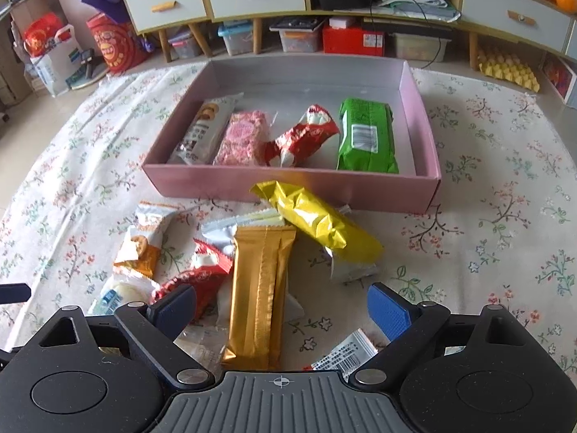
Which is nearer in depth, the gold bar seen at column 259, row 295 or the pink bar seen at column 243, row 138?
gold bar

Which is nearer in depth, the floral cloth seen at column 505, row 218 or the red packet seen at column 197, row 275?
red packet

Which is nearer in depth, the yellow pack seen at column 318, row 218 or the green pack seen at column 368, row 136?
yellow pack

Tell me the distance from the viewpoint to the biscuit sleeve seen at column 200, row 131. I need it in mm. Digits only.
284

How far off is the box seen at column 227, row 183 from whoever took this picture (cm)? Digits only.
24.7

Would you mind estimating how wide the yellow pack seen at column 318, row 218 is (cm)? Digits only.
2.2

